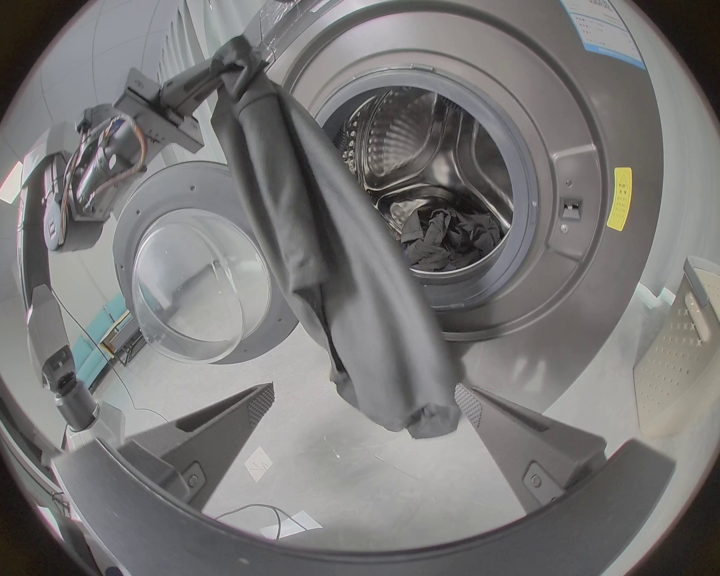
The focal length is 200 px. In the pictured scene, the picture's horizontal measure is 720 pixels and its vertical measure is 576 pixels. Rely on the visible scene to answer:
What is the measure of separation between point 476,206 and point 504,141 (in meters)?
0.334

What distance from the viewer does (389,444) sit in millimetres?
392

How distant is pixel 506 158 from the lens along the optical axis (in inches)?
4.87

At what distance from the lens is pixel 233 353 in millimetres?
410

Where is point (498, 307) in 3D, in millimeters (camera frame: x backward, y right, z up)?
(-222, 179, -27)

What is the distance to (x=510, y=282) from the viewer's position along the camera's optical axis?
19.1 centimetres

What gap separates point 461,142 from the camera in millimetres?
326

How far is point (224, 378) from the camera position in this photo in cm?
73.8

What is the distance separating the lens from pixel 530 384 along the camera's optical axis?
0.824ft

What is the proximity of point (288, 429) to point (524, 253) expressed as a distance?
0.690 metres

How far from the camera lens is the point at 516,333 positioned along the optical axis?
0.219 m

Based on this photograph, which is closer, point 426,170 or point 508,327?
point 508,327

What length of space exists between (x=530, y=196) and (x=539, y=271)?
83 millimetres

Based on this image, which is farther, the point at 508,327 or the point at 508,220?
the point at 508,220

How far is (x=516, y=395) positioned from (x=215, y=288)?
635mm

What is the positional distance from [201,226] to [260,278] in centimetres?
14.8

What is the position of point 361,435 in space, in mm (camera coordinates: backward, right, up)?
(-428, 2, -386)

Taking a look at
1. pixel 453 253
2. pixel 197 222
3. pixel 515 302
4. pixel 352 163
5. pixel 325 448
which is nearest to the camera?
pixel 515 302

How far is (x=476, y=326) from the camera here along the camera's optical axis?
263 millimetres

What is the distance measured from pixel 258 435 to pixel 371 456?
0.378 metres

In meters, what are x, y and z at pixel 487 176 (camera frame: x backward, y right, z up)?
(-0.345, 0.278, 0.243)

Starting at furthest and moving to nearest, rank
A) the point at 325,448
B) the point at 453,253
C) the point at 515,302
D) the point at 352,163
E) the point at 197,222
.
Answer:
1. the point at 352,163
2. the point at 325,448
3. the point at 453,253
4. the point at 197,222
5. the point at 515,302
